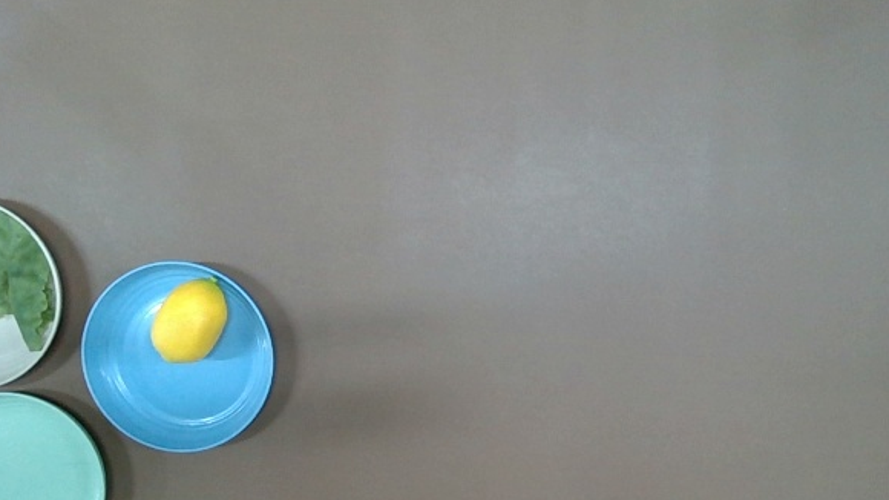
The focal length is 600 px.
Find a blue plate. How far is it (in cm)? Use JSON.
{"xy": [192, 407], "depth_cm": 62.6}
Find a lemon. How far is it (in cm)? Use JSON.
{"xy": [192, 316], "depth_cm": 56.4}
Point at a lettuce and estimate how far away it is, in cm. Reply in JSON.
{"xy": [5, 270], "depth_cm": 61.0}
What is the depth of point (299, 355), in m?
0.629
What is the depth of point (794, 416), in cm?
62.4
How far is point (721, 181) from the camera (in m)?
0.603
